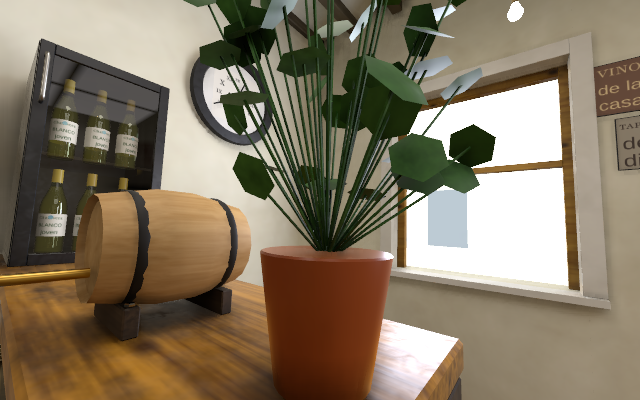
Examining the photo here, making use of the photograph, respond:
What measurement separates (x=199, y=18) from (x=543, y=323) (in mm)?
2760

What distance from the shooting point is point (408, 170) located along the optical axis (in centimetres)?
22.1

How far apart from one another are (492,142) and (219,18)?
215.4 cm

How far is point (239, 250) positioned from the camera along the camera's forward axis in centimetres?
46.8

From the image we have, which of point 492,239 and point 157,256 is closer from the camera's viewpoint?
point 157,256

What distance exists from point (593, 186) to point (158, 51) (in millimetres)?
2486

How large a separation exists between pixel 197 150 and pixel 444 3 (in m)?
2.081

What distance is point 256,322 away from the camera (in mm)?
423

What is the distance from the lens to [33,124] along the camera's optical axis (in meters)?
0.827

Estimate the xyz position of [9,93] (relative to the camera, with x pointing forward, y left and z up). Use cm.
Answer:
(108.8, 126.8, 43.5)

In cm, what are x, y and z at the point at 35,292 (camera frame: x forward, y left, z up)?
(54.4, 58.1, -18.9)

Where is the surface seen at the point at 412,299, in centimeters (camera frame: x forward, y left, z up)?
(192.8, -66.9, -72.0)

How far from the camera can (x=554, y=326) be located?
4.744 feet

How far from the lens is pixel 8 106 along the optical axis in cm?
108.5

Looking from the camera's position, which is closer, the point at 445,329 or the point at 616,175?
the point at 616,175

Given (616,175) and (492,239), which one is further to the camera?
(492,239)

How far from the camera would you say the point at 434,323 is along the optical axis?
1821mm

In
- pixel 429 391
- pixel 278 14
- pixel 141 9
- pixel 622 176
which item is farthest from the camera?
pixel 141 9

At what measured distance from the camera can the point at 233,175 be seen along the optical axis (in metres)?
1.891

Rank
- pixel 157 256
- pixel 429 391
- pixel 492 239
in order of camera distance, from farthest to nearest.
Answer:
pixel 492 239 > pixel 157 256 > pixel 429 391

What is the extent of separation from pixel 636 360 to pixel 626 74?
140.5 cm

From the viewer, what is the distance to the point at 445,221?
657.5cm

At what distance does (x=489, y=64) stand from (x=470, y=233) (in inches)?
212.11
